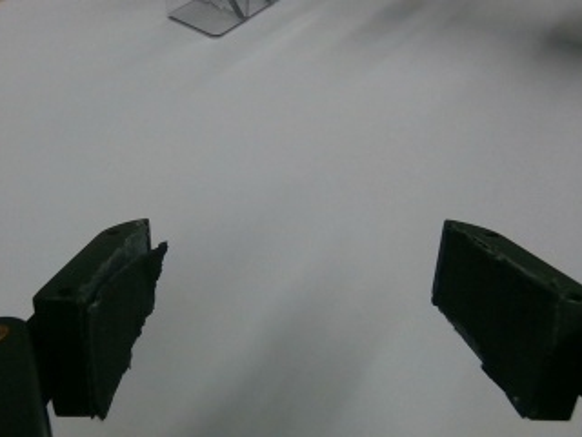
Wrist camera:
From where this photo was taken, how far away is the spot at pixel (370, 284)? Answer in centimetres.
Around 20.9 cm.

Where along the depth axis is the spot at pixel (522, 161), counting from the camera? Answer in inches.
Maybe 11.1 in.

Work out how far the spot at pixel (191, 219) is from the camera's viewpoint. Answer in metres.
Roughly 0.218 m.

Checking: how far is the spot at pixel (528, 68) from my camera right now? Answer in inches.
Maybe 13.9 in.

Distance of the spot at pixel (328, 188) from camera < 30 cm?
yes

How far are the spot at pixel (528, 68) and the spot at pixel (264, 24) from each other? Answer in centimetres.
About 23.1 cm.

